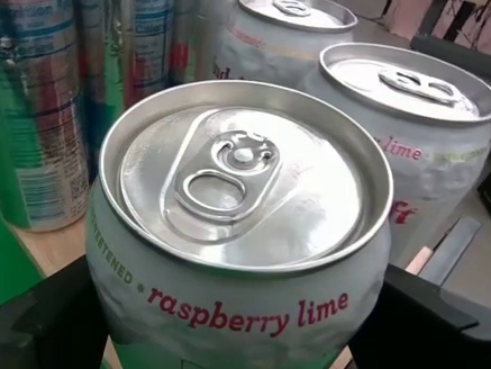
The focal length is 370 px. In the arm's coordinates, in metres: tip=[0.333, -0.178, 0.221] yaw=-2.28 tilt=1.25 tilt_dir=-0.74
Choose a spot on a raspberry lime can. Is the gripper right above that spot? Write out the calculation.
Raspberry lime can: pixel (243, 242)
Spot straight below the gripper: (231, 262)
Error right in the picture ≈ -0.006 m, ignoring height (the point only appears right of the landing spot because of the viewpoint)
Error up in the picture ≈ -0.029 m, ignoring height (the point only appears above the landing spot because of the viewpoint)
Picture right, in the arm's axes = (cos(yaw), sin(yaw)) = (cos(-2.28), sin(-2.28)) = (-0.651, -0.759)
Picture up, in the arm's axes = (-sin(yaw), cos(yaw)) = (0.759, -0.651)
Move = error right * picture right + error up * picture up = -0.006 * (-0.651, -0.759) + (-0.029) * (0.759, -0.651) = (-0.018, 0.023) m
Target = tip + move = (0.333, -0.178) + (-0.018, 0.023) = (0.315, -0.155) m
Distance to move = sqrt((-0.018)^2 + 0.023^2) = 0.029 m
Lined up (within 0.02 m)? 0.029 >= 0.02, so no
